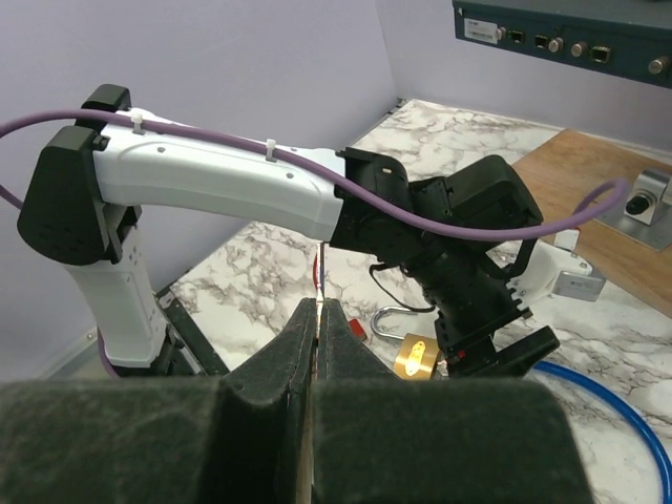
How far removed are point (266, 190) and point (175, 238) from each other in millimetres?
589

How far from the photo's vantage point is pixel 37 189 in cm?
28.9

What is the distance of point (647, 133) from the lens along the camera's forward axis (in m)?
0.658

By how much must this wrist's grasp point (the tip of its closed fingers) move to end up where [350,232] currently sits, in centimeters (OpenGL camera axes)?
(1.5, 3.7, -17.5)

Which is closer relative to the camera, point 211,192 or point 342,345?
point 342,345

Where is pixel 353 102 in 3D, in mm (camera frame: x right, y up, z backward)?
(34, 357, -968)

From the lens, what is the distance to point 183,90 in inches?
28.33

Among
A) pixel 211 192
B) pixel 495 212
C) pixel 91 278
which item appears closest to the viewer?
pixel 211 192

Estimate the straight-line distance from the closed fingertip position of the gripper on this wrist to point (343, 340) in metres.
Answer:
0.047

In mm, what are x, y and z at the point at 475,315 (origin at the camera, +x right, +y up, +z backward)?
(123, -55, -372)

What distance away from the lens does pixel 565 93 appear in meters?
0.719

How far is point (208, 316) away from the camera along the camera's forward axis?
71.6 cm

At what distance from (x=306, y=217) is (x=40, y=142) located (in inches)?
21.22

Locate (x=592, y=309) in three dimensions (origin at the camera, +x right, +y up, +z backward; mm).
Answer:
(318, -69, -512)

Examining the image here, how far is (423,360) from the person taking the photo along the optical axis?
51.7 cm

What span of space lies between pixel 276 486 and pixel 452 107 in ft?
3.190

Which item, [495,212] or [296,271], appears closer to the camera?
[495,212]

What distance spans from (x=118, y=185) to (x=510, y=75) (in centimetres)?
74.4

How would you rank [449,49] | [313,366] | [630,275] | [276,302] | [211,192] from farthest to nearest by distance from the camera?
[449,49]
[276,302]
[630,275]
[211,192]
[313,366]

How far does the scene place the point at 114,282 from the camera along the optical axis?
15.35 inches

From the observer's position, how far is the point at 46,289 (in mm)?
708

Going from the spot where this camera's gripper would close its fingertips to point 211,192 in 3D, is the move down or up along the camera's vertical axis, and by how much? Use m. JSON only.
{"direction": "up", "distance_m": 0.065}

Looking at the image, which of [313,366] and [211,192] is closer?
[313,366]

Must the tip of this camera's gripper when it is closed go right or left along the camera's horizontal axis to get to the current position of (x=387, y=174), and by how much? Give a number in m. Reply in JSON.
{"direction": "right", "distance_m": 0.046}

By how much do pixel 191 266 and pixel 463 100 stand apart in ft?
2.265

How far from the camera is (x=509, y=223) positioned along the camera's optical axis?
0.328m

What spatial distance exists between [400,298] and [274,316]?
8.12 inches
